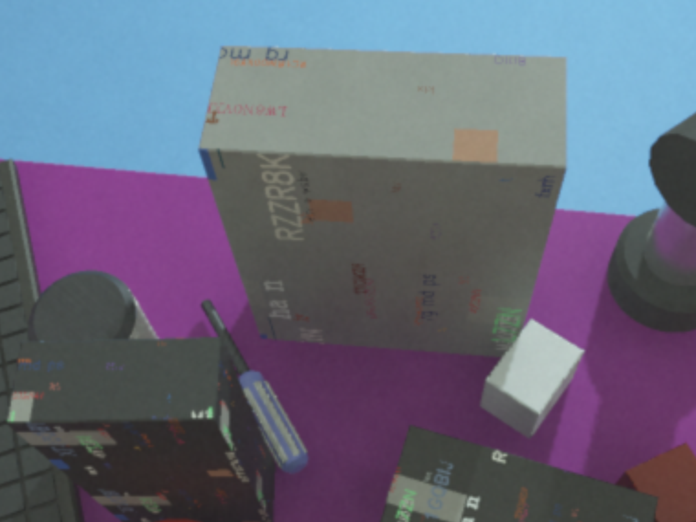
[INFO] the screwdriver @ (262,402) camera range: 52 centimeters
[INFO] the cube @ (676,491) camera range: 47 centimeters
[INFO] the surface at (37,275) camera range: 59 centimeters
